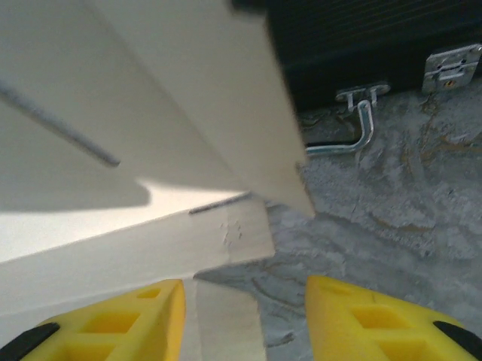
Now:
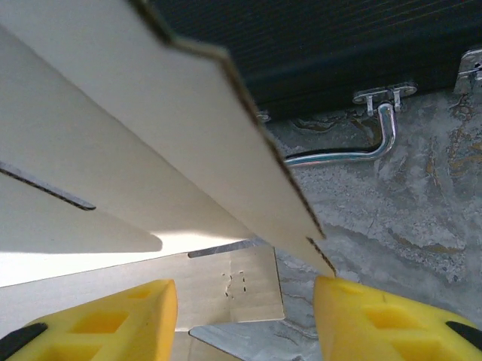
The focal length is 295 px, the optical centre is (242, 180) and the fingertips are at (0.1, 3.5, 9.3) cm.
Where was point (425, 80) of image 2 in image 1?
[398, 79]
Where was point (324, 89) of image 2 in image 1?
[310, 87]
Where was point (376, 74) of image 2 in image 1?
[356, 74]
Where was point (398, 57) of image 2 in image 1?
[374, 59]
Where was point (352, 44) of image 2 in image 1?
[334, 48]
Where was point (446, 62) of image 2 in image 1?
[414, 64]
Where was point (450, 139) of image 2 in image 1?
[421, 132]
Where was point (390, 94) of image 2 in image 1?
[368, 92]
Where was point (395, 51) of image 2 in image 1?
[370, 54]
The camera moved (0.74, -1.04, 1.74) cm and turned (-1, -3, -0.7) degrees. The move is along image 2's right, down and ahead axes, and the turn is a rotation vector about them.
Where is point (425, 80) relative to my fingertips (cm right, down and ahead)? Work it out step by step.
Same point in image 1: (398, 79)
Lens distortion: small
Without the rotation = (398, 79) rotated by (1, 3, 0.7) degrees = (421, 72)
Parallax in y = 72 - 80 = -8 px, too small to triangulate
Depth by eye ~ 16.8 cm
Right of the camera ~ 10.6 cm
Down from the camera ~ -5.8 cm
From the fingertips = (right, down, depth) - fingertips = (10.6, -5.8, 16.8) - (0.1, 3.5, 9.3) = (10.5, -9.3, 7.5) cm
Is that point where the fingertips would close? no
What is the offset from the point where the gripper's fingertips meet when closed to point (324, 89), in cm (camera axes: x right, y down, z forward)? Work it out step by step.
Same point in image 1: (310, 87)
Lens distortion: small
Without the rotation = (310, 87) rotated by (1, 3, 0.7) degrees = (328, 81)
Parallax in y = 81 - 89 = -8 px, too small to triangulate
Depth by eye ~ 18.3 cm
Right of the camera = (x - centre x) * depth / focal length = (324 - 242) * 18.3 / 295 = 5.1 cm
Down from the camera = (y - centre y) * depth / focal length = (89 - 180) * 18.3 / 295 = -5.6 cm
From the fingertips = (right, down, depth) - fingertips = (5.1, -5.6, 18.3) - (0.1, 3.5, 9.3) = (5.0, -9.1, 9.0) cm
Is that point where the fingertips would close? no
